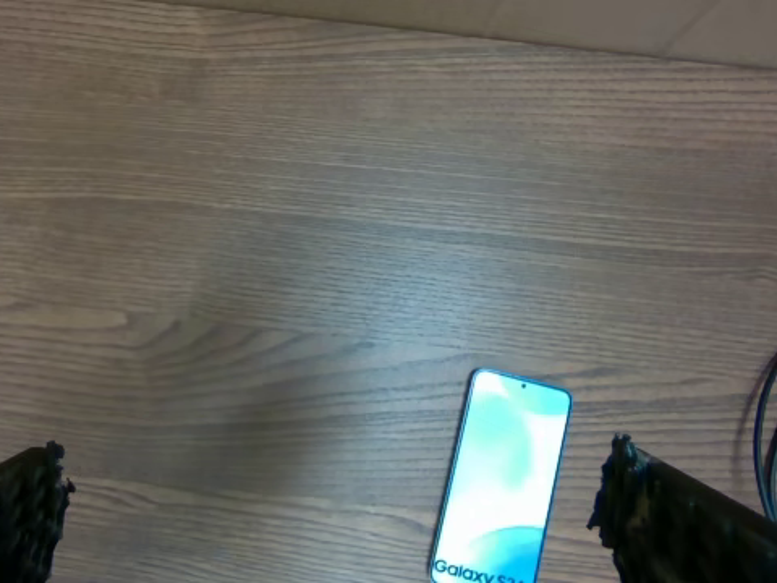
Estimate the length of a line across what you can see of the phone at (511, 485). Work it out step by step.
True span ≈ 7.6 cm
Endpoints: (449, 473), (552, 494)
Apparent span = √((552 - 449)² + (494 - 473)²) = 105 px
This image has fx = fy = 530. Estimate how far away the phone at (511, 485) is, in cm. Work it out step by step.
Depth = focal length · true span / apparent span = 530 · 7.6 / 105 = 38.4 cm
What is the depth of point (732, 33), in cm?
39.2
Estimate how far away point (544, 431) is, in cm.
38.2
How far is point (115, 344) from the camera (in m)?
0.395
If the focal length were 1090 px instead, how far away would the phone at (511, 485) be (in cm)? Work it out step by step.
Depth = focal length · true span / apparent span = 1090 · 7.6 / 105 = 78.9 cm
